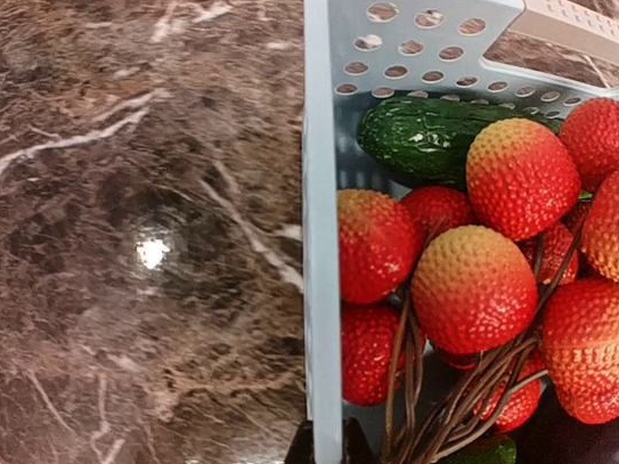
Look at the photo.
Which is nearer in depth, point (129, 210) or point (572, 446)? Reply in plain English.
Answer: Point (572, 446), it seems.
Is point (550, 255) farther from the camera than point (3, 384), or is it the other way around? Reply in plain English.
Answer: My answer is point (3, 384).
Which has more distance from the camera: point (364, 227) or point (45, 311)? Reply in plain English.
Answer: The more distant is point (45, 311).
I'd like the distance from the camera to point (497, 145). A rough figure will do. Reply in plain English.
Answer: About 11cm.
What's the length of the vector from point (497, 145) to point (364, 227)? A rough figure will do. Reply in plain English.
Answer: I'd say 5cm.
